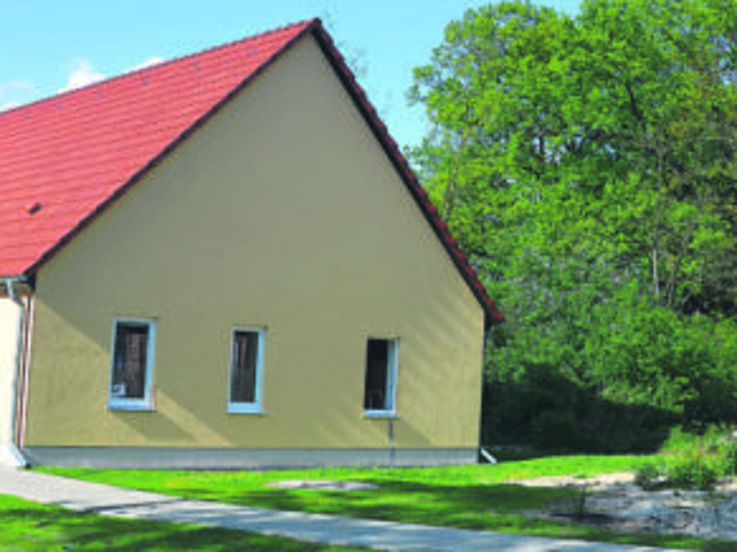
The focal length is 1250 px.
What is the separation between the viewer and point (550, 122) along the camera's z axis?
46.0 m

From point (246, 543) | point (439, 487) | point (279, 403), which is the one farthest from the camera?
point (279, 403)

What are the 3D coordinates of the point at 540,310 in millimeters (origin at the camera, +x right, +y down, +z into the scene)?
(4407, 878, 31812)

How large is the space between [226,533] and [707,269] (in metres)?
28.6

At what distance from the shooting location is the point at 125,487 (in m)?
17.5

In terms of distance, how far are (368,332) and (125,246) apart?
5.27 m

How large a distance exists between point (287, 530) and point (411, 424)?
1174cm

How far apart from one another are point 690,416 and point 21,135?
57.9ft

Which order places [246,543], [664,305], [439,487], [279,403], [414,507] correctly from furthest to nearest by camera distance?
[664,305] > [279,403] > [439,487] > [414,507] > [246,543]

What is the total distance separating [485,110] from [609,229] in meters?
7.91

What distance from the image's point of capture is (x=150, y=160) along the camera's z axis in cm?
2082

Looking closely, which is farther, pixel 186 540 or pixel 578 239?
pixel 578 239

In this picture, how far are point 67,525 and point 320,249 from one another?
10686mm

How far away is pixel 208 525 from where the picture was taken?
13.4 meters

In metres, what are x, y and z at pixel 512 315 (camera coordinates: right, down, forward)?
(3.75, 1.02, 32.31)

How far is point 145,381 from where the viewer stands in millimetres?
21157

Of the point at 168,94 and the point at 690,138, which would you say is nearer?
the point at 168,94

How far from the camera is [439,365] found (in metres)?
25.2

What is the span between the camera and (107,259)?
67.9 ft

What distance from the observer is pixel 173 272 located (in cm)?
2139

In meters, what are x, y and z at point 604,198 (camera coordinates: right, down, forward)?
(8.22, -2.69, 43.06)

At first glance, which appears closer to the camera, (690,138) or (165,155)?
(165,155)

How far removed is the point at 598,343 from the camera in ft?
101
